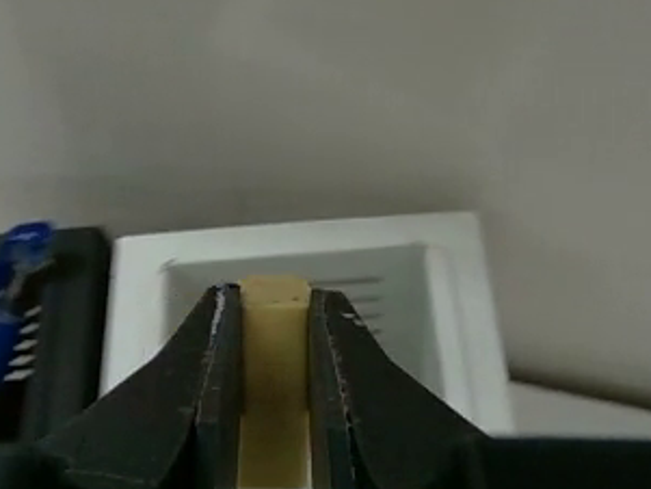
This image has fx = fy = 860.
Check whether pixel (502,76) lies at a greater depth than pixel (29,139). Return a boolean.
False

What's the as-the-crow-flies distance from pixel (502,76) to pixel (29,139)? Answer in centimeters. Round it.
Around 17 cm.

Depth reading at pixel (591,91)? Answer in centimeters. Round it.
Around 21 cm.

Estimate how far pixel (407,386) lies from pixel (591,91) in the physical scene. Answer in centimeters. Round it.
Around 14 cm.

